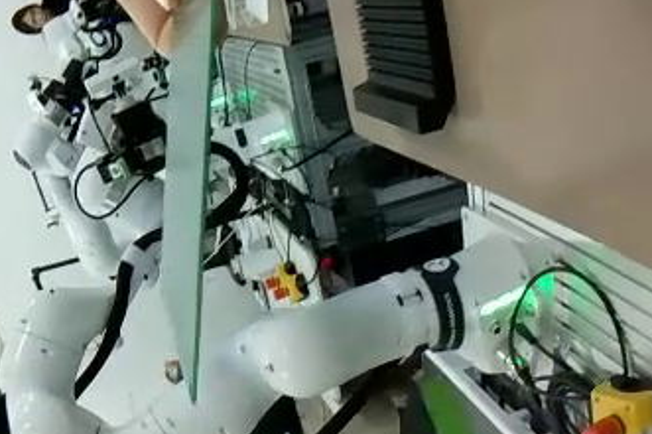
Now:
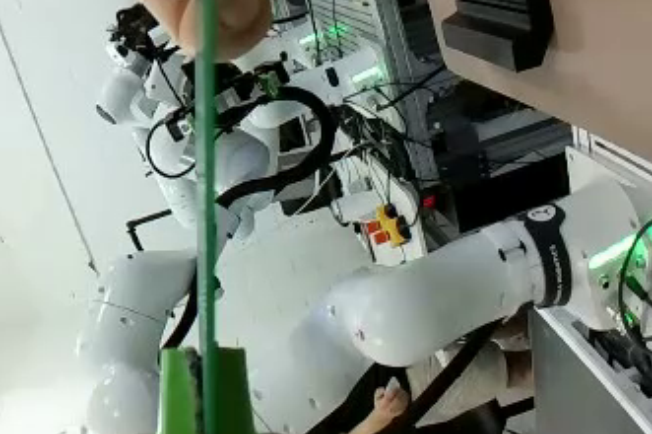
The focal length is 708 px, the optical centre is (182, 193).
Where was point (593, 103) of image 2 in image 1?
[490, 162]
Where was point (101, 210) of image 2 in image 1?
[0, 260]
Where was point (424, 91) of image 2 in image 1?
[327, 156]
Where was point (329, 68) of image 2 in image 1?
[238, 129]
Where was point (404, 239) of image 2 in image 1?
[302, 295]
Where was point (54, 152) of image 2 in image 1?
out of view
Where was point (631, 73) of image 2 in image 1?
[523, 137]
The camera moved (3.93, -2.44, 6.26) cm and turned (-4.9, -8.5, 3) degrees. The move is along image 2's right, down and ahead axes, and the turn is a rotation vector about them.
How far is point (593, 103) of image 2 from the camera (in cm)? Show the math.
Match in image 1: (490, 162)
Lens distortion: too large to triangulate
Depth ≈ 54.8 cm
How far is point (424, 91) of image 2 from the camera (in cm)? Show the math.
Match in image 1: (327, 156)
Lens distortion: too large to triangulate
Depth ≈ 181.2 cm
